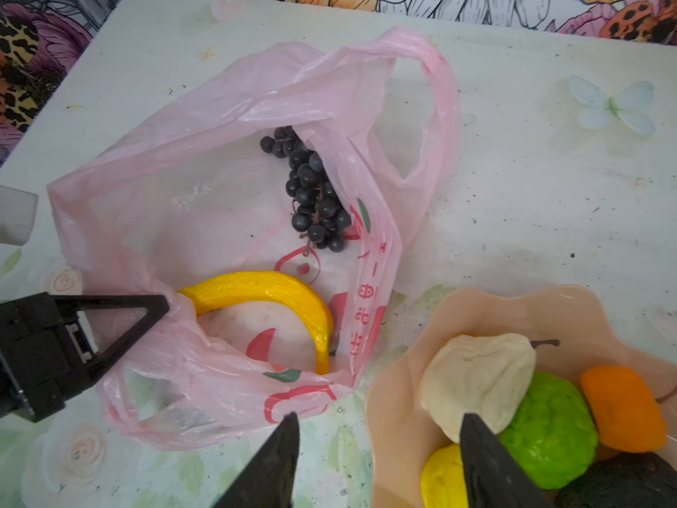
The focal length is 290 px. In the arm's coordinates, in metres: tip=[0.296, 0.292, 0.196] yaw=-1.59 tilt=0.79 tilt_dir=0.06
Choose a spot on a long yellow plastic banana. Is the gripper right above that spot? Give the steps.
Long yellow plastic banana: at (267, 286)
Where the gripper would land: (391, 396)
Error right in the picture ≈ -0.122 m
Error up in the picture ≈ 0.092 m
Picture right, in the arm's axes = (cos(yaw), sin(yaw)) = (cos(-1.59), sin(-1.59)) = (-0.019, -1.000)
Picture up, in the arm's axes = (-sin(yaw), cos(yaw)) = (1.000, -0.019)
Move = error right * picture right + error up * picture up = -0.122 * (-0.019, -1.000) + 0.092 * (1.000, -0.019) = (0.094, 0.120) m
Goal = tip + move = (0.296, 0.292) + (0.094, 0.120) = (0.390, 0.412) m
Distance to move = sqrt(0.094^2 + 0.120^2) = 0.152 m
Lined up (within 0.02 m)? 0.152 >= 0.02, so no
